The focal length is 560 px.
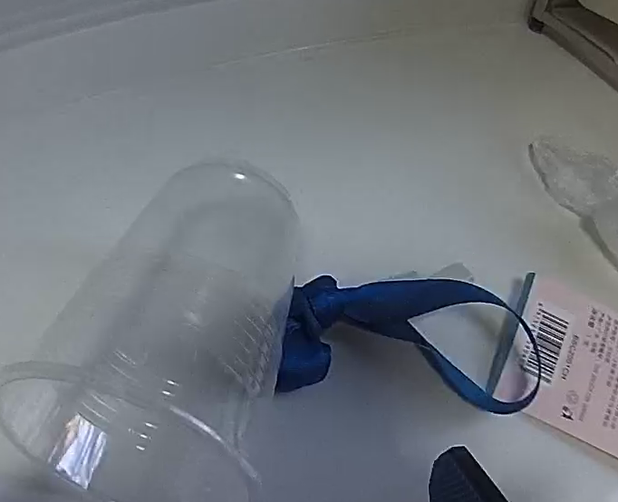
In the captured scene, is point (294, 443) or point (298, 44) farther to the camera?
point (298, 44)

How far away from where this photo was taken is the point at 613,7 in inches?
13.66

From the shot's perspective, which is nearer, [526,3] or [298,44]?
[298,44]

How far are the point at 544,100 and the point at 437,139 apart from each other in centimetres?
11.3

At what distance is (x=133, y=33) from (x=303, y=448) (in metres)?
0.209

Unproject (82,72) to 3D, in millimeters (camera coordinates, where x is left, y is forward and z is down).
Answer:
(108, 248, -91)

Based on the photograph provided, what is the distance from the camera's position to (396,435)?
0.169m

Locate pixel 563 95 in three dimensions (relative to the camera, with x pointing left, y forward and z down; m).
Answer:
(-0.177, 0.343, -0.107)

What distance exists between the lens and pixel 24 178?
0.714ft

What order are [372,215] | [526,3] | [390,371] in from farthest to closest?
1. [526,3]
2. [372,215]
3. [390,371]

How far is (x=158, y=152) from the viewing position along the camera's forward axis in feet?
0.784

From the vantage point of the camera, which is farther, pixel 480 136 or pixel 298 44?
pixel 298 44

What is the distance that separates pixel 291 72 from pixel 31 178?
15.2cm

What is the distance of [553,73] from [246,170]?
0.260 m

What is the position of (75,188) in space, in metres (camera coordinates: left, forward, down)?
(0.097, 0.217, -0.027)

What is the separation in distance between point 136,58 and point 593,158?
262 mm

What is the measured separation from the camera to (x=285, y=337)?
0.169 metres

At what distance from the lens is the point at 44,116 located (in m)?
0.247

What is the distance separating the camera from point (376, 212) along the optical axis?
0.234 metres

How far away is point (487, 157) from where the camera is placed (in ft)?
0.902

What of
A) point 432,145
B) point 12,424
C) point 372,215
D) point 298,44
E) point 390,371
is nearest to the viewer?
point 12,424

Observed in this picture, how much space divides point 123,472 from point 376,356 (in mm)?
91

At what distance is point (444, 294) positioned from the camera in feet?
0.591
